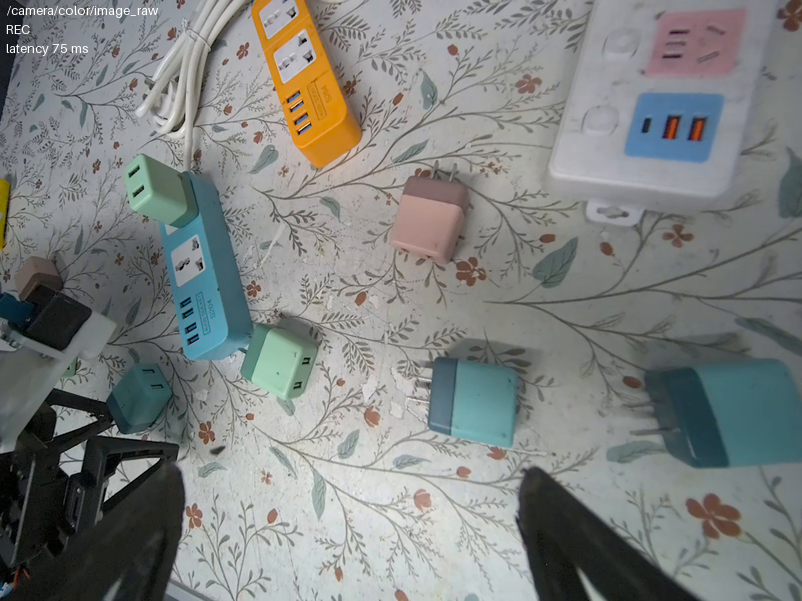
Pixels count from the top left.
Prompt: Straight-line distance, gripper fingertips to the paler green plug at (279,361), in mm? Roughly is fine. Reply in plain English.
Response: The paler green plug at (279,361) is located 159 millimeters from the end effector's fingertips.

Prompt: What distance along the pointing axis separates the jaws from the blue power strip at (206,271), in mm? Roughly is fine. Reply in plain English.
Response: Counting only the direction the gripper points, the blue power strip at (206,271) is ahead of the jaw tips by 198 millimeters.

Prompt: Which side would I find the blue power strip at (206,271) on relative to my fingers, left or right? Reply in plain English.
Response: For alignment with the blue power strip at (206,271), the direction of travel is left.

